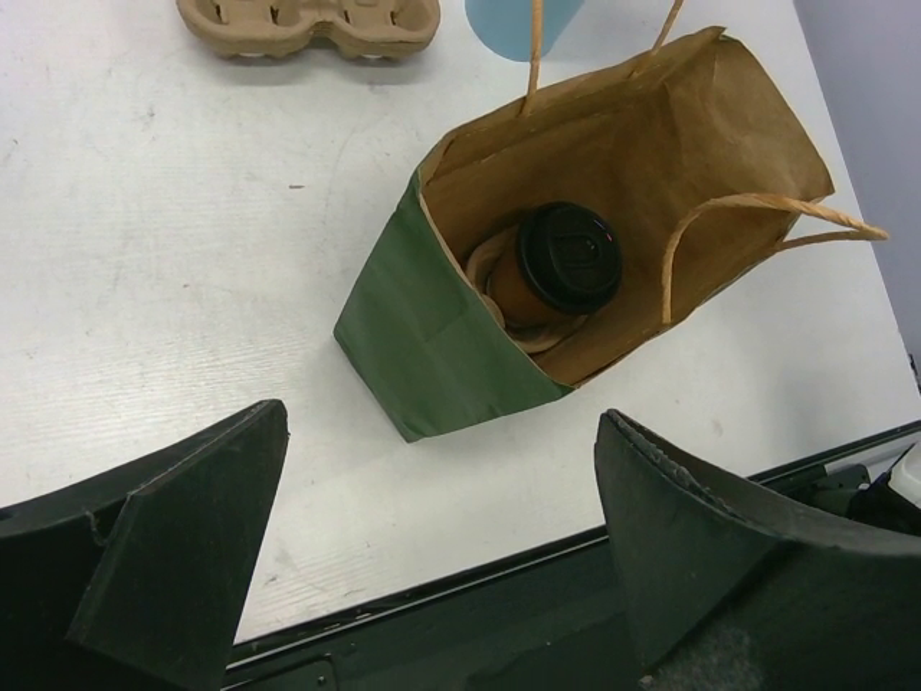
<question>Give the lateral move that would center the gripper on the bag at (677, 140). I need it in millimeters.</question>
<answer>Right 138 millimeters</answer>
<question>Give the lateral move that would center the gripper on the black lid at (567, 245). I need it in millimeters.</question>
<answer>Right 80 millimeters</answer>
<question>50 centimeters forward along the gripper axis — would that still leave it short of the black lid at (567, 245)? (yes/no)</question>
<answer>No</answer>
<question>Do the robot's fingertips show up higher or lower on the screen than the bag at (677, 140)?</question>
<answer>Lower</answer>
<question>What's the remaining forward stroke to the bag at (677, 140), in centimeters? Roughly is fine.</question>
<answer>24 centimeters</answer>
